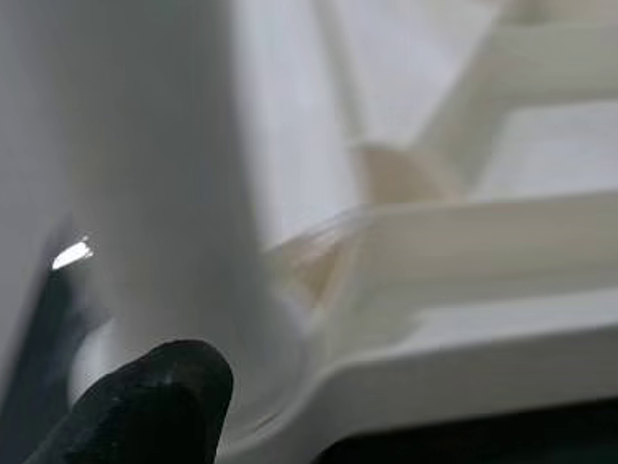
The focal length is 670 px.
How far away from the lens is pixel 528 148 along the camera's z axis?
26.7cm

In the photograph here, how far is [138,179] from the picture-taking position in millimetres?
106

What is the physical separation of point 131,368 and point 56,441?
15 millimetres

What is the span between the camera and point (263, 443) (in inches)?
5.62

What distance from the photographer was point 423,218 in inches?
7.51

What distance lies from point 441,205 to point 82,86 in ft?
0.38

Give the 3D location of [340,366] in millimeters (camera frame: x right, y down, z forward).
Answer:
(7, 32, 155)

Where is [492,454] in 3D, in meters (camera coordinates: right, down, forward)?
(0.051, 0.062, 0.177)

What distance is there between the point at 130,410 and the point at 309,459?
101 millimetres

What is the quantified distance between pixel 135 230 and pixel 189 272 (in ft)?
0.04

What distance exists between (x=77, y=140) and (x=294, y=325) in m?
0.07

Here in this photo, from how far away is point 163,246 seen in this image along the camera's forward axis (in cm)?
11.5

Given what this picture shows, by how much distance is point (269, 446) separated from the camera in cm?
14.6

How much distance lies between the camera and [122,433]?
73 mm

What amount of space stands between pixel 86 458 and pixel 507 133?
9.48 inches

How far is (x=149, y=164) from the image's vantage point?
0.10m

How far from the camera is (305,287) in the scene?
170 millimetres

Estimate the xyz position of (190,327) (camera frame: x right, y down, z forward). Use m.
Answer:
(-0.022, 0.018, 0.127)
